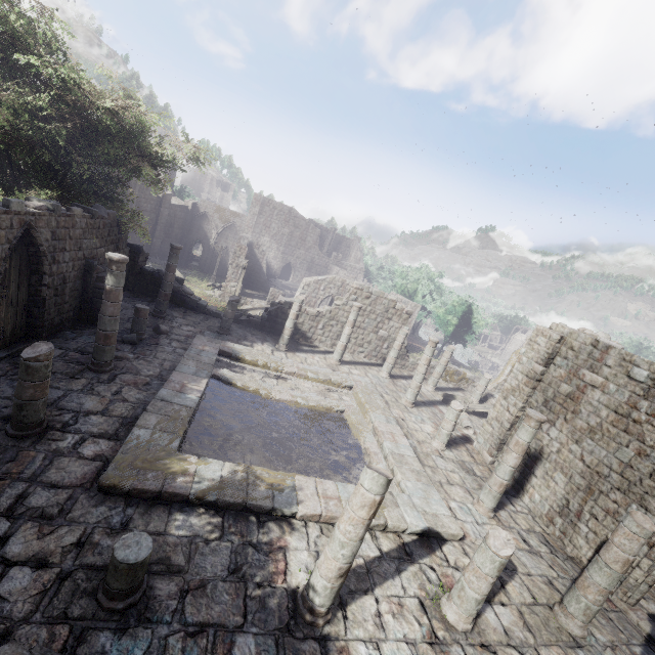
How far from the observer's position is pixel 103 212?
545 inches

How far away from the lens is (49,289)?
11344mm

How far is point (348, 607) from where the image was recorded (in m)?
6.64

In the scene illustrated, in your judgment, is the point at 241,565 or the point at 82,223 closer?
the point at 241,565

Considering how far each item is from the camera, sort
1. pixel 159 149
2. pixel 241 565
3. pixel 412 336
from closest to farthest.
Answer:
pixel 241 565
pixel 159 149
pixel 412 336

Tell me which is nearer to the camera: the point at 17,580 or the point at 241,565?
the point at 17,580

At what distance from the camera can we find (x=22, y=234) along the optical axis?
9766 millimetres

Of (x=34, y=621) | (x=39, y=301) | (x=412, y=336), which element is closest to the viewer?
(x=34, y=621)

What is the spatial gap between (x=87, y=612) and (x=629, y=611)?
13511 millimetres

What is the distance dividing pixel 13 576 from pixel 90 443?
3.23m

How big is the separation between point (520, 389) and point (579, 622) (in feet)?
26.6

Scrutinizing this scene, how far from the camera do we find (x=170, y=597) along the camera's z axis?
18.8 feet

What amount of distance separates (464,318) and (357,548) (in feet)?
124

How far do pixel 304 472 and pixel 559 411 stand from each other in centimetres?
1016

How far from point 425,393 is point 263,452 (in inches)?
533

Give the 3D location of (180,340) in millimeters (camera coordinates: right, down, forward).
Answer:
(-7101, 619, 15836)

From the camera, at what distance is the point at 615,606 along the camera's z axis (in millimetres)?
9438

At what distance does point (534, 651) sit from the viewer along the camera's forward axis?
7.22m

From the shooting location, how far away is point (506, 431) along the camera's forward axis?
1448 centimetres

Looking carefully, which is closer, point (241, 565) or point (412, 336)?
point (241, 565)

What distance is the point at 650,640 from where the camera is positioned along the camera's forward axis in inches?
342

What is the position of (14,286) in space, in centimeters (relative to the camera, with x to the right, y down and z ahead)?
(-962, -128, 1008)

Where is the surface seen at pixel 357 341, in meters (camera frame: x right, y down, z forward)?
(2.11, 0.97, 22.92)
